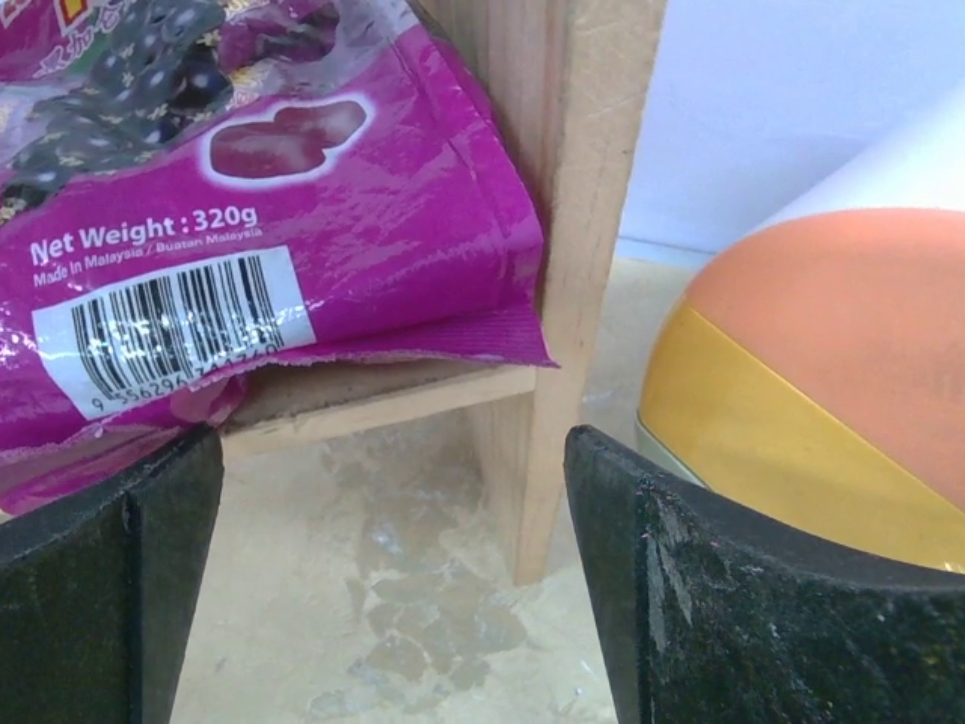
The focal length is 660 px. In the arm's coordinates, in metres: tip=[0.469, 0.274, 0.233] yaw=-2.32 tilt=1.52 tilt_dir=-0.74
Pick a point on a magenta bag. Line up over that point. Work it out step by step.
Magenta bag: pixel (211, 196)
Where the gripper would land: (392, 439)
Offset right in the picture ≈ -0.025 m
Offset up in the picture ≈ 0.019 m
Picture right, in the arm's axes = (cos(yaw), sin(yaw)) = (cos(-2.32), sin(-2.32)) = (-0.681, -0.732)
Picture up, in the arm's axes = (-sin(yaw), cos(yaw)) = (0.732, -0.681)
Move = offset right · picture right + offset up · picture up = -0.025 · (-0.681, -0.732) + 0.019 · (0.732, -0.681) = (0.031, 0.005) m
New position = tip + move = (0.469, 0.274) + (0.031, 0.005) = (0.500, 0.279) m
Length of the move = √(0.031² + 0.005²) = 0.031 m
Lined up already (within 0.02 m)? 0.031 ≥ 0.02, so no
